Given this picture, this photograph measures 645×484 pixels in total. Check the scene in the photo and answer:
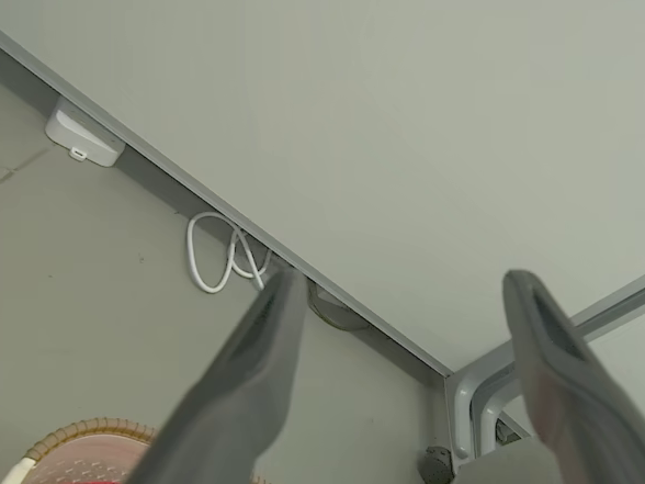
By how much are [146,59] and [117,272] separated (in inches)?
10.40

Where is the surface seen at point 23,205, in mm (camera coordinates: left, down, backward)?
(340, -42, -687)

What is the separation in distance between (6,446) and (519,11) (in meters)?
0.680

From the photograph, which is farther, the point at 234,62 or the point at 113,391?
the point at 234,62

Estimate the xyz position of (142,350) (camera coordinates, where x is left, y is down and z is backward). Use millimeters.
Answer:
(206, 128, -674)

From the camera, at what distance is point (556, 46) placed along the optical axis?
59.7 cm

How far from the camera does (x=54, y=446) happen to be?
0.401 metres

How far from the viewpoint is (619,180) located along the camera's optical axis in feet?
2.230

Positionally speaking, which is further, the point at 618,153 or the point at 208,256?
the point at 208,256

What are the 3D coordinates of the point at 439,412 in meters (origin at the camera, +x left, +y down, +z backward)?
(-0.223, 0.324, -0.992)

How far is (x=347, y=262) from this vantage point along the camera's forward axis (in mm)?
841

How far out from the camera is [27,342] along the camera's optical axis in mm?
597

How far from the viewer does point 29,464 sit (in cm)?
37.9

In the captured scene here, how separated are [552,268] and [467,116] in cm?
28.7

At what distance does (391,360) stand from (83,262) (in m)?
0.540

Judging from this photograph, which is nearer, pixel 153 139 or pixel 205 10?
pixel 205 10

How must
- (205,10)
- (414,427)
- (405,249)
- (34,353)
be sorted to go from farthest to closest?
(414,427) → (405,249) → (205,10) → (34,353)

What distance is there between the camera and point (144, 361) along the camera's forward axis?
2.194 ft

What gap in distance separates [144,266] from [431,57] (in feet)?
1.494

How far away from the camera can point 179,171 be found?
0.788 m

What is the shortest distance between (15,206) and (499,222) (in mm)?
610

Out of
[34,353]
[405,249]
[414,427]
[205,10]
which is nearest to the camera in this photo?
[34,353]

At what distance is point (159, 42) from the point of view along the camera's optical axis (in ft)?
2.245
